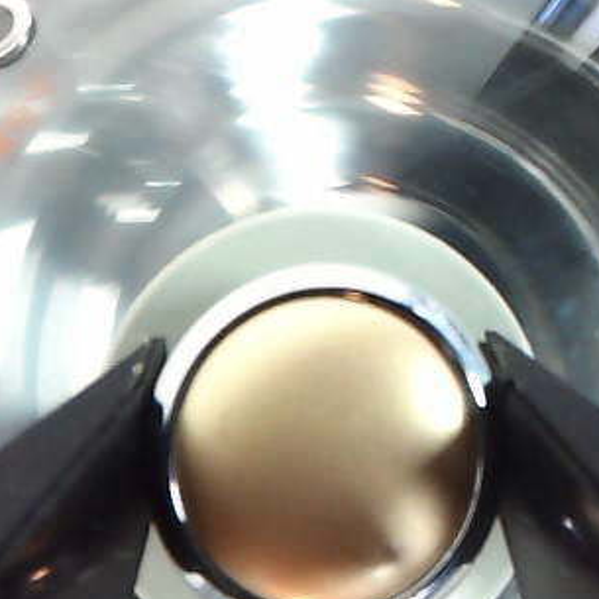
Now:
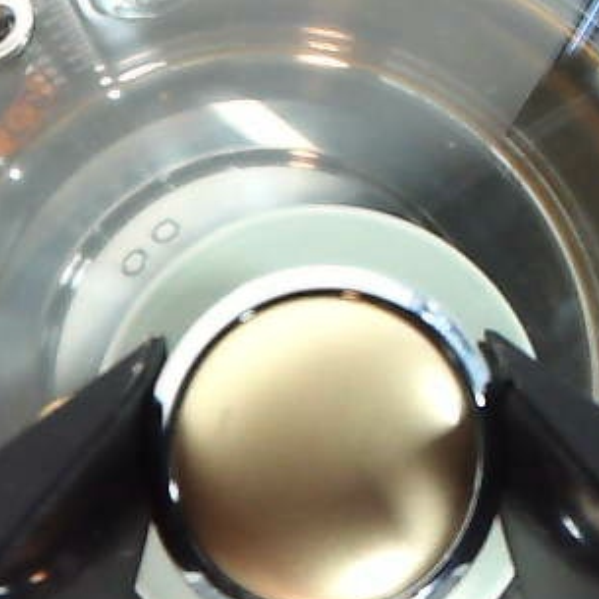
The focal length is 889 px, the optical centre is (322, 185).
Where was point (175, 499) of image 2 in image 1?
moved
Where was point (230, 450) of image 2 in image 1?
moved
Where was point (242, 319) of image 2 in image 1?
moved
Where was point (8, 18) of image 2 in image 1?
moved
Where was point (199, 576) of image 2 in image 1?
moved
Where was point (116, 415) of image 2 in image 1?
on the gripper
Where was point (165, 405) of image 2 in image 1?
moved
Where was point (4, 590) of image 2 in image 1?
on the gripper
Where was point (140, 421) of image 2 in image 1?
on the gripper
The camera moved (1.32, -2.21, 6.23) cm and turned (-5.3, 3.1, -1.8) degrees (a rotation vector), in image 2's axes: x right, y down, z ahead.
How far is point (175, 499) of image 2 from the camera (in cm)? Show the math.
Match in image 1: it moved, so can't triangulate
Estimated depth ≈ 10.6 cm
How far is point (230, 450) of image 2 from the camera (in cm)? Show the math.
Match in image 1: it moved, so can't triangulate
Estimated depth ≈ 10.6 cm
